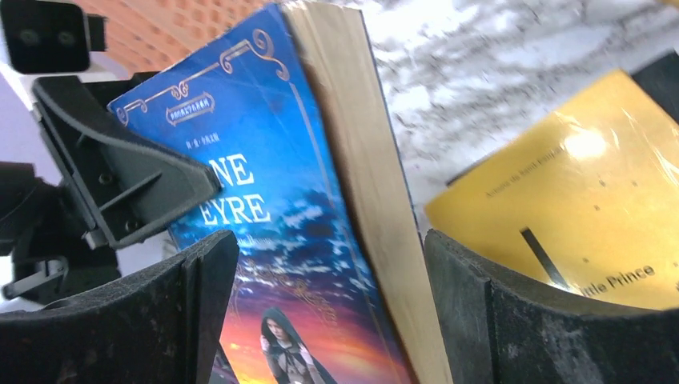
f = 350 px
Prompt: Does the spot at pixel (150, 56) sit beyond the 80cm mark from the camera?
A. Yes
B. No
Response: B. No

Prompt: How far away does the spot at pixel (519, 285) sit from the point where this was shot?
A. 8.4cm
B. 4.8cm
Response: A. 8.4cm

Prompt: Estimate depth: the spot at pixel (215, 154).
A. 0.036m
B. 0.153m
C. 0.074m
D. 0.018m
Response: B. 0.153m

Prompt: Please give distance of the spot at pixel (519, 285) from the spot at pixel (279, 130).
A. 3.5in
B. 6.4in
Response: A. 3.5in

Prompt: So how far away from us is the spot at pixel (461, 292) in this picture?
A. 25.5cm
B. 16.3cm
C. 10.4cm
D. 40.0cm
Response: C. 10.4cm

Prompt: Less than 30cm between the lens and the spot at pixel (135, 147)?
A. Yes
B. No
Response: A. Yes

